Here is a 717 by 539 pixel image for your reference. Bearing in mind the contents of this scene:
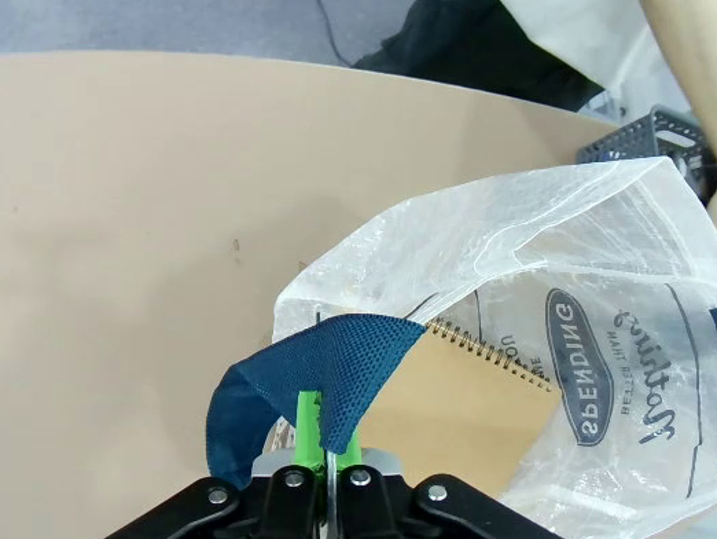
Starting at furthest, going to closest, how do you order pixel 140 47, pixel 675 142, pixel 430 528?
pixel 140 47
pixel 675 142
pixel 430 528

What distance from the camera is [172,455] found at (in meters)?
0.37

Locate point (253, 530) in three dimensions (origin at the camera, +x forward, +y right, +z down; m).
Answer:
(0.096, -0.022, 0.056)

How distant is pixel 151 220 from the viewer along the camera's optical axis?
1.227ft

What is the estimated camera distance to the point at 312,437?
0.417 ft

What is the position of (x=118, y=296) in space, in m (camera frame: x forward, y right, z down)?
(0.363, -0.189, 0.021)

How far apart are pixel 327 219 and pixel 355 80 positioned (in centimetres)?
13.1

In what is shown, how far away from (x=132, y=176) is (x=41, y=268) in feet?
0.35

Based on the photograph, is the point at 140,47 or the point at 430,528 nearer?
the point at 430,528

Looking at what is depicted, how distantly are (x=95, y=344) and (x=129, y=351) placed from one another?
0.03 metres

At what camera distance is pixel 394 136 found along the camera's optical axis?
0.44 m

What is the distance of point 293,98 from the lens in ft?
1.36

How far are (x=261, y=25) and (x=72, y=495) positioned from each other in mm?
1241

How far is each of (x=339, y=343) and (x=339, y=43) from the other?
1.35 meters

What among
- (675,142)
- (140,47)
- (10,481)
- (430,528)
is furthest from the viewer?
(140,47)

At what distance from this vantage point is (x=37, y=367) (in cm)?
33.7

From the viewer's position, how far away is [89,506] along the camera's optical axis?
1.131 ft

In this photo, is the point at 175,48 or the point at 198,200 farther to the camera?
the point at 175,48

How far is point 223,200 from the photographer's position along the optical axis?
1.292ft

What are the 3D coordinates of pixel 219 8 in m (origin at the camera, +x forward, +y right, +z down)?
(1.199, -0.373, -0.712)

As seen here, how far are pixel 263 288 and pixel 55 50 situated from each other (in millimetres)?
1123

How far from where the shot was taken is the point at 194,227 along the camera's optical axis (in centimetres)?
38.5
